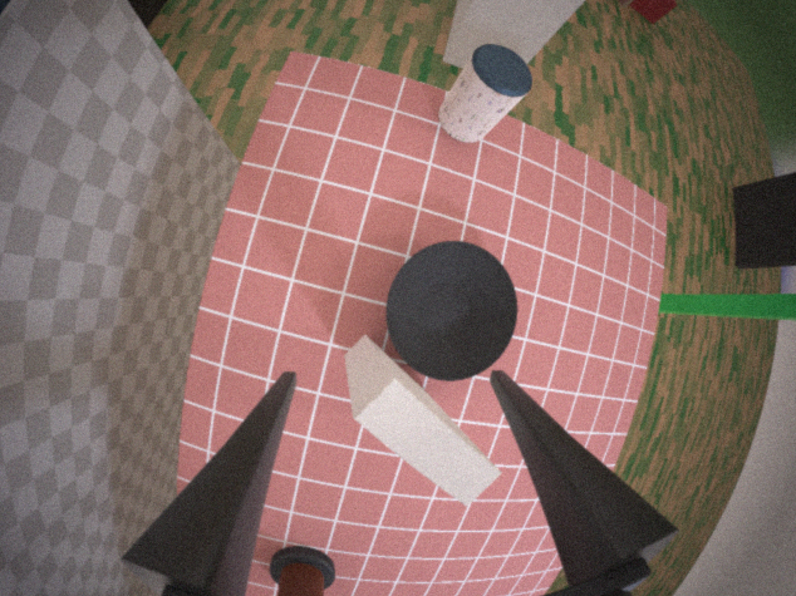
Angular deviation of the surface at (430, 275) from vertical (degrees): 49°
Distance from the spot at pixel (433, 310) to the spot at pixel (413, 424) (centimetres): 20cm
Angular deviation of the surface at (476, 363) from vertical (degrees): 40°
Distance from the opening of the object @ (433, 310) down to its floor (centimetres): 4cm
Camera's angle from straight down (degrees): 11°
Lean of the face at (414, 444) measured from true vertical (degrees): 90°
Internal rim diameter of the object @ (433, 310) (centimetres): 14cm
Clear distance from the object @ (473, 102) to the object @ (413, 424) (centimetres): 25cm
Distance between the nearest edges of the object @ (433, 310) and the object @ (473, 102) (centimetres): 13cm
